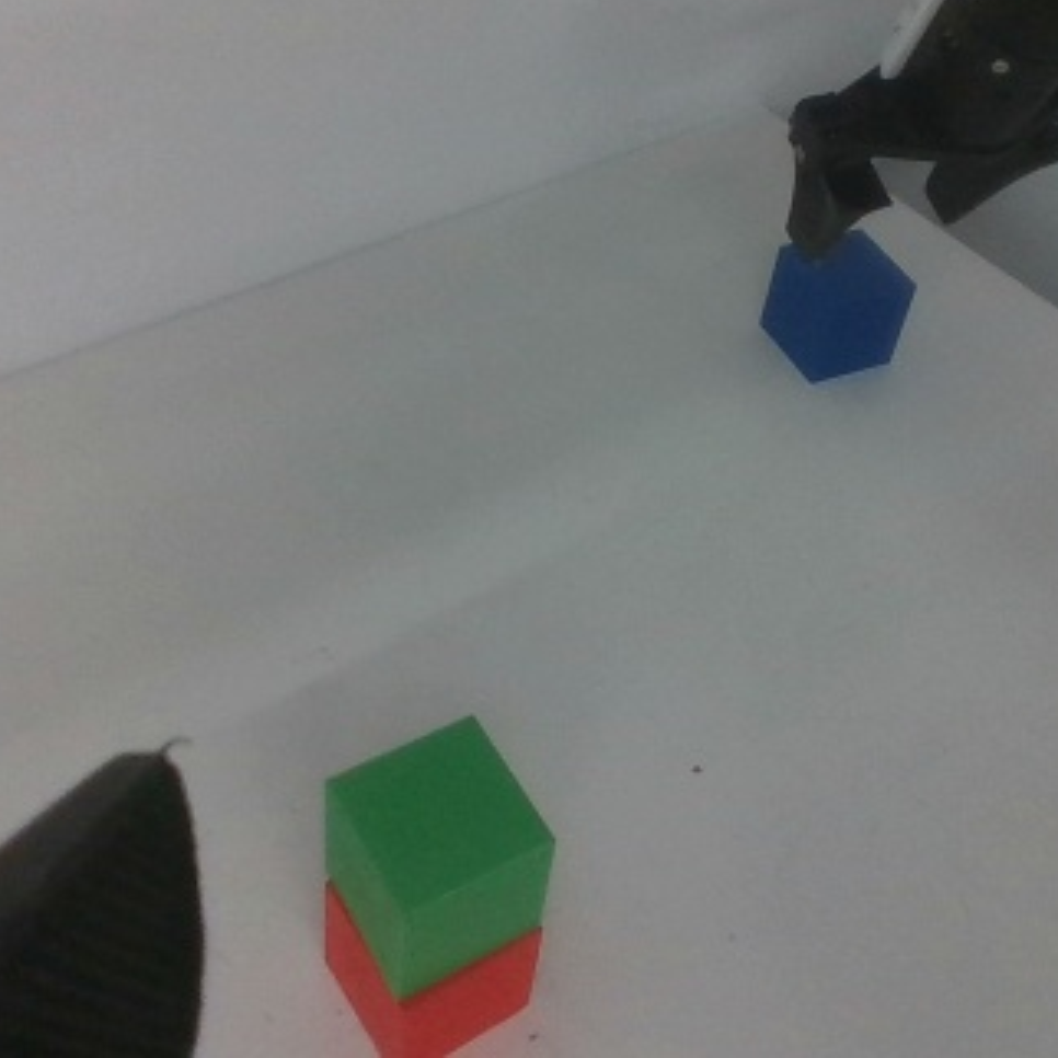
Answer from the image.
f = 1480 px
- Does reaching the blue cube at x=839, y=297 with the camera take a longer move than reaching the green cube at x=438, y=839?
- yes
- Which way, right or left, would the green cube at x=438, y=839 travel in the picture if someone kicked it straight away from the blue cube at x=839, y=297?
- left
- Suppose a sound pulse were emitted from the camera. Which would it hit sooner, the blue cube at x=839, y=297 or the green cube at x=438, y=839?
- the green cube
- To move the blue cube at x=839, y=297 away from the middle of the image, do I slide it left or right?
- right
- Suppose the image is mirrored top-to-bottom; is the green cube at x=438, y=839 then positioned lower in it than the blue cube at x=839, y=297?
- no
